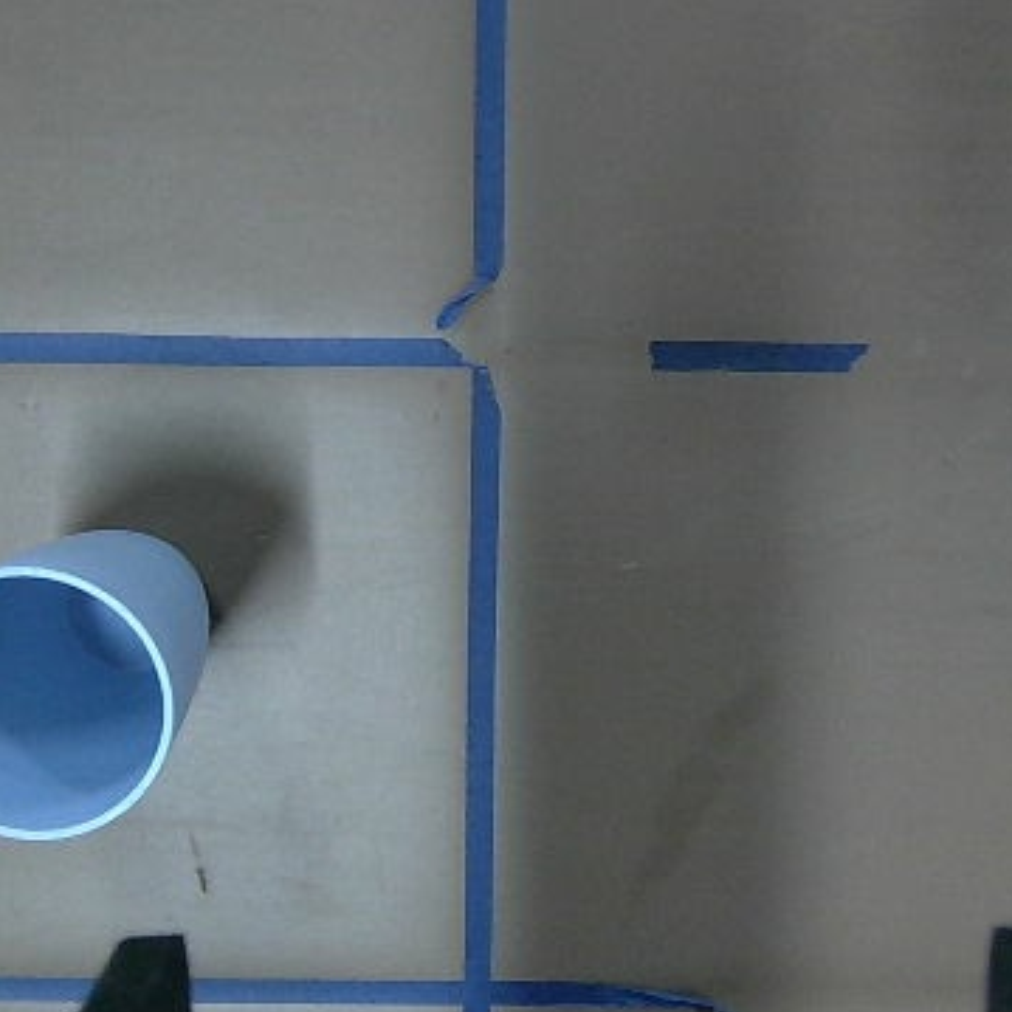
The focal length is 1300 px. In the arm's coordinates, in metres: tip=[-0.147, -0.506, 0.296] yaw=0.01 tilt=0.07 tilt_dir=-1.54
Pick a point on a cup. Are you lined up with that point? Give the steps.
Cup: at (46, 675)
Going straight down, the gripper lands at: (529, 492)
Offset right in the picture ≈ -0.165 m
Offset up in the picture ≈ -0.056 m
Picture right, in the arm's axes = (cos(yaw), sin(yaw)) = (cos(0.01), sin(0.01)) = (1.000, 0.010)
Picture up, in the arm's axes = (-sin(yaw), cos(yaw)) = (-0.010, 1.000)
Move = offset right * picture right + offset up * picture up = -0.165 * (1.000, 0.010) + (-0.056) * (-0.010, 1.000) = (-0.164, -0.058) m
New position = tip + move = (-0.147, -0.506) + (-0.164, -0.058) = (-0.311, -0.564) m
Length of the move = sqrt((-0.164)^2 + (-0.058)^2) = 0.174 m
Lined up (within 0.02 m)? 0.174 >= 0.02, so no
